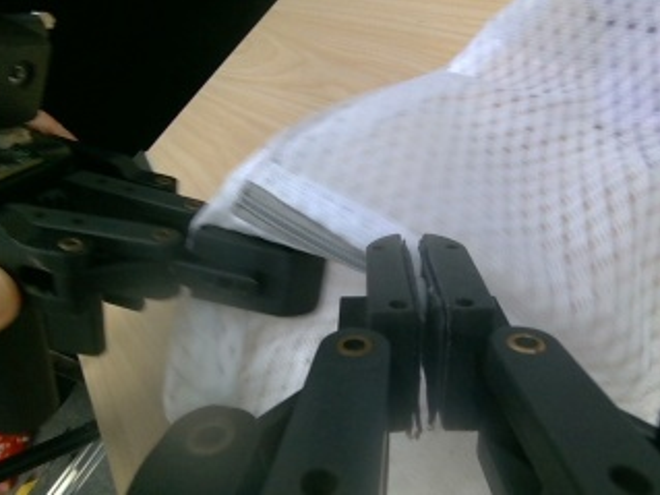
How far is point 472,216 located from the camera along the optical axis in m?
0.144

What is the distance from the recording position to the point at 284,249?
0.126 meters

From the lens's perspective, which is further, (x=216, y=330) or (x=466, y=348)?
(x=216, y=330)

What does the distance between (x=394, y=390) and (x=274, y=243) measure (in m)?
0.062

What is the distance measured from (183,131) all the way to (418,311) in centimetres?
33.1

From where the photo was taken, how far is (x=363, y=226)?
10.9cm

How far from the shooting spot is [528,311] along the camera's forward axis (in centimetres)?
11.8

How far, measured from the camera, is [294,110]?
11.11 inches

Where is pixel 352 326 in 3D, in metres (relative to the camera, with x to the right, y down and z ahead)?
(0.004, 0.015, 0.084)

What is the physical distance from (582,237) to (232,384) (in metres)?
0.121

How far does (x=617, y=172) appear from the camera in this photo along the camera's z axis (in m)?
0.133

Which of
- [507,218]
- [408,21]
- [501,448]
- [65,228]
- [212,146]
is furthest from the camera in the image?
[212,146]

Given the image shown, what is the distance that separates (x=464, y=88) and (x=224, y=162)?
7.10 inches

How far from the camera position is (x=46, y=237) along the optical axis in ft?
0.375

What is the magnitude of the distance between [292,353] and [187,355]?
0.113 feet

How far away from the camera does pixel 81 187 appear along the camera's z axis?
0.464ft

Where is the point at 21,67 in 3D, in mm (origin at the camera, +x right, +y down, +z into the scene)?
(-89, -53, 139)

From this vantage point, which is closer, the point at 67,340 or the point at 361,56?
the point at 67,340

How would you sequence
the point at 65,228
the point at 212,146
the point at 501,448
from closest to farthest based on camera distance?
the point at 501,448 → the point at 65,228 → the point at 212,146

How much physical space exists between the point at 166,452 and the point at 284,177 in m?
0.081

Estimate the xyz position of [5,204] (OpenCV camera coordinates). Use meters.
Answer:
(-0.082, -0.011, 0.122)

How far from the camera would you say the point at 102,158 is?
0.161 m

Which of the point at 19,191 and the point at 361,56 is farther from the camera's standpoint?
the point at 361,56
